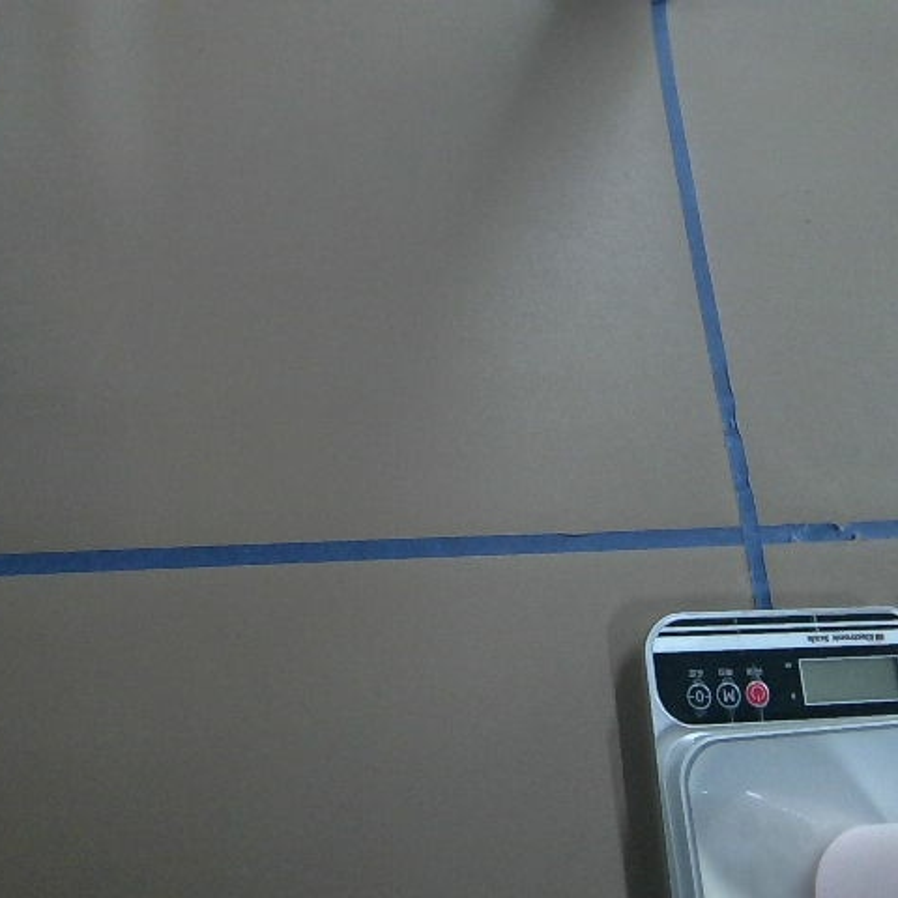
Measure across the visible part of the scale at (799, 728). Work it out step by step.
True size ≈ 10.6 cm
Edge pixels: (799, 611), (825, 847)
Size in pixels = sqrt((825 - 799)^2 + (847 - 611)^2) = 237 px
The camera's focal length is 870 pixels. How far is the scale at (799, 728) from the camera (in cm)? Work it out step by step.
Depth = focal length * true size / size in pixels = 870 * 10.6 / 237 = 38.9 cm
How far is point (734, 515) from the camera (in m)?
0.457
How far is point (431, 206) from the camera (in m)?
0.481
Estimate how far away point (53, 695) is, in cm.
38.3
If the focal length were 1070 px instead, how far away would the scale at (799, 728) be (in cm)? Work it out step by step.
Depth = focal length * true size / size in pixels = 1070 * 10.6 / 237 = 47.9 cm
